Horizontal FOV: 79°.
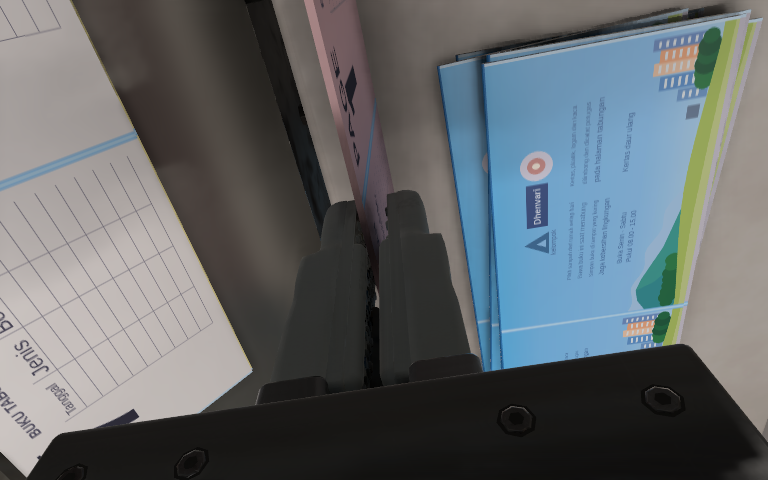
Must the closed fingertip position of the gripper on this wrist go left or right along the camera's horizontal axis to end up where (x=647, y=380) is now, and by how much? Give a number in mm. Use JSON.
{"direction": "right", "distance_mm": 35}

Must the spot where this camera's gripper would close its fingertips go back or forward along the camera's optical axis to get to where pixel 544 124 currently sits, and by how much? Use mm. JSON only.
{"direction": "forward", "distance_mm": 66}

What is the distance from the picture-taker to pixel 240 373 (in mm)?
292

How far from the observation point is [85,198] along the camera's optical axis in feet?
0.69

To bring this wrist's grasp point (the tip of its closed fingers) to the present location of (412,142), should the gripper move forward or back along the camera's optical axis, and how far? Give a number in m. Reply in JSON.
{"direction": "forward", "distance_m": 0.088}

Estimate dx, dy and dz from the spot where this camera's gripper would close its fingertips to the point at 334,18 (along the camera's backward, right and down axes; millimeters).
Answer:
(19, -13, -62)

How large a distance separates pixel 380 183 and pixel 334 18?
2.76 inches

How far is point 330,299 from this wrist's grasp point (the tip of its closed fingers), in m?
0.05

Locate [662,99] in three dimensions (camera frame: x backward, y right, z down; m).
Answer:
(-0.215, 0.129, -0.065)

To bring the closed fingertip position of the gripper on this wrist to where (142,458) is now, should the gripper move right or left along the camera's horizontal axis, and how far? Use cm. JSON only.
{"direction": "left", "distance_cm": 3.2}

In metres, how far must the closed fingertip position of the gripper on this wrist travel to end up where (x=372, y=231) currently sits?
0.01

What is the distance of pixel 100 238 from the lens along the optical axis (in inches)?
8.54

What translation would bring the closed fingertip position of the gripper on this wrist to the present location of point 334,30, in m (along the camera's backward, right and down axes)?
(0.023, -0.013, -0.057)

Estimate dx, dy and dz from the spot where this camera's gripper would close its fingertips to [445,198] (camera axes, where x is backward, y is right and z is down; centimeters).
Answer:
(-10.5, 3.5, -2.1)

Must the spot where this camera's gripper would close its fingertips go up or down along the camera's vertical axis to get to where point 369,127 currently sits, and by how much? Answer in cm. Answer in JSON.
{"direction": "up", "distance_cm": 4.2}

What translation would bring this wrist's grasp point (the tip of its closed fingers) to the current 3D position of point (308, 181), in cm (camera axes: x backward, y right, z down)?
(-17.8, -5.3, -3.9)

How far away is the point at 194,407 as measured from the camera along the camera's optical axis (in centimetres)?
27.5

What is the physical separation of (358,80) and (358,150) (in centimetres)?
4.2

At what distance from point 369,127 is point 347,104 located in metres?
0.05

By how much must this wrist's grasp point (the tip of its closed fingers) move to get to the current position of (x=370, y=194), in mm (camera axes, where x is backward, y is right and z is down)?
(0, -3, -13)
